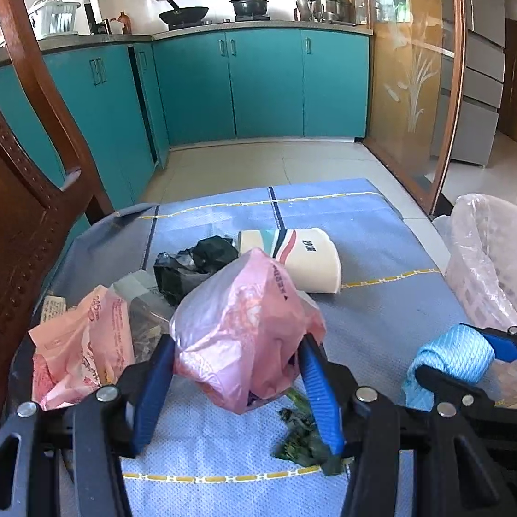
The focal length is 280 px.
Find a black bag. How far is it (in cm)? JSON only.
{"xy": [196, 264], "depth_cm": 24.0}
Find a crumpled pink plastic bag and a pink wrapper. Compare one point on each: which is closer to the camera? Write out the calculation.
Crumpled pink plastic bag: at (243, 328), depth ≈ 9.1 cm
Pink wrapper: at (77, 342), depth ≈ 17.0 cm
Depths: 9.1 < 17.0
Closer: crumpled pink plastic bag
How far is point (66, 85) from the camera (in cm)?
57.5
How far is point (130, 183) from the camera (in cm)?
109.2
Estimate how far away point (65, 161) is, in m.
0.296
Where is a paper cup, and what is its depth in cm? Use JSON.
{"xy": [302, 259], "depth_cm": 23.2}
